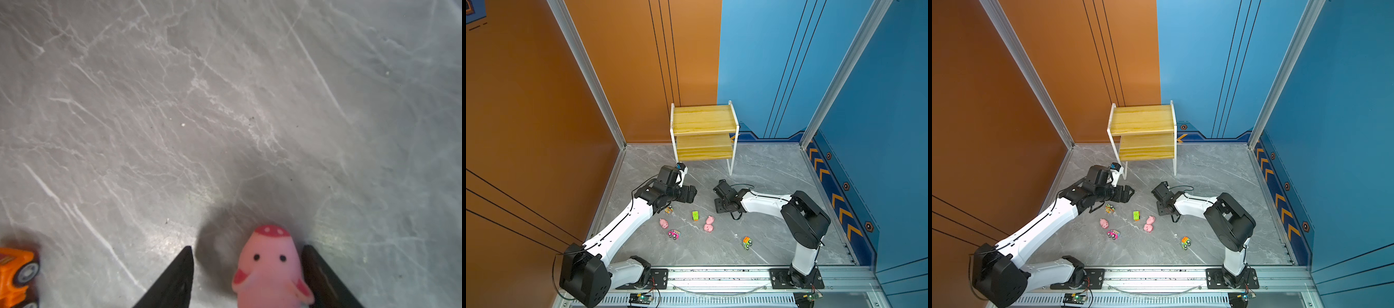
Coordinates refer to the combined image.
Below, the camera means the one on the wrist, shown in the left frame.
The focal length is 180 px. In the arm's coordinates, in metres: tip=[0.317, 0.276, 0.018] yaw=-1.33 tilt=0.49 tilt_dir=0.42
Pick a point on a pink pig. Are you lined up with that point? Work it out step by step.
Pink pig: pixel (270, 274)
Going straight down, the gripper lands at: (244, 254)
Error right in the picture ~ 0.012 m
Error up in the picture ~ 0.000 m
Picture right, in the arm's axes = (cos(yaw), sin(yaw)) = (cos(-1.33), sin(-1.33)) = (0.238, -0.971)
Picture up, in the arm's axes = (-sin(yaw), cos(yaw)) = (0.971, 0.238)
Move = error right * picture right + error up * picture up = 0.012 * (0.238, -0.971) + 0.000 * (0.971, 0.238) = (0.003, -0.012) m
New position = tip + move = (0.317, 0.276) + (0.003, -0.012) = (0.320, 0.264) m
Length of the move = sqrt(0.003**2 + (-0.012)**2) = 0.012 m
Lined up (within 0.02 m)? 0.012 < 0.02, so yes
